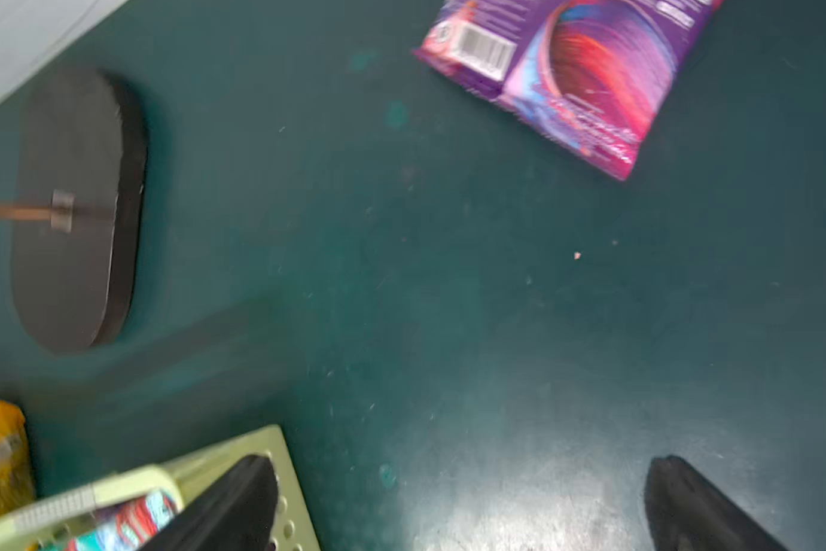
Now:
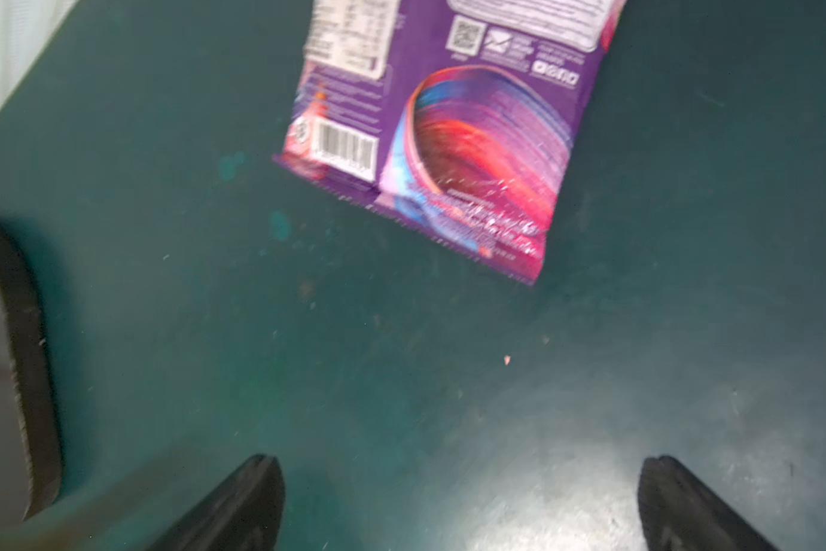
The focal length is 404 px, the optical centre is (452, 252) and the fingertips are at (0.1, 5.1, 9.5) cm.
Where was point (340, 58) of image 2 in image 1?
out of view
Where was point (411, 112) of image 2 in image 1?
[551, 25]
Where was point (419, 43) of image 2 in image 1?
out of view
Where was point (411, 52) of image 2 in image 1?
out of view
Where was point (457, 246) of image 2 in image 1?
[561, 143]
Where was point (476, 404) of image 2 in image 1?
[539, 291]
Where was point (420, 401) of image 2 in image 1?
[488, 285]
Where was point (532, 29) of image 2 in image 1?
out of view
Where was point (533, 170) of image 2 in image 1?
[641, 88]
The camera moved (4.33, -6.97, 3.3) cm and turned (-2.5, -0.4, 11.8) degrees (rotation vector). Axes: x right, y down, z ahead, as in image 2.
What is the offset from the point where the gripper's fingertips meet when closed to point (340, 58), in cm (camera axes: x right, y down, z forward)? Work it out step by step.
Same point in image 1: out of view, so can't triangulate
Depth by eye ≈ 17.2 cm
Right of the camera ≈ -4.8 cm
Down from the camera ≈ -7.7 cm
From the fingertips = (right, down, depth) - fingertips = (-4.8, -7.7, 17.2) - (0.1, 5.1, 9.5) = (-4.9, -12.8, 7.7) cm
Between the fingers? no
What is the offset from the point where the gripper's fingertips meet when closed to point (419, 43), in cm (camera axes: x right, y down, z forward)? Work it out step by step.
Same point in image 1: out of view, so can't triangulate
Depth by eye ≈ 15.9 cm
Right of the camera ≈ -1.3 cm
Down from the camera ≈ -7.7 cm
From the fingertips = (right, down, depth) - fingertips = (-1.3, -7.7, 15.9) - (0.1, 5.1, 9.5) = (-1.4, -12.8, 6.4) cm
Between the fingers? no
